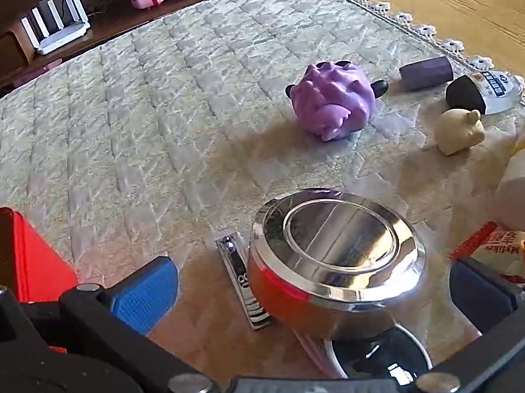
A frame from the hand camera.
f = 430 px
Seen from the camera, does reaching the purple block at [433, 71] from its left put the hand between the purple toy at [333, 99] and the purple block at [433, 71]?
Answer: yes
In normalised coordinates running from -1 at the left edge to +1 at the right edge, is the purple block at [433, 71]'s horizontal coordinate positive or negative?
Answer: positive
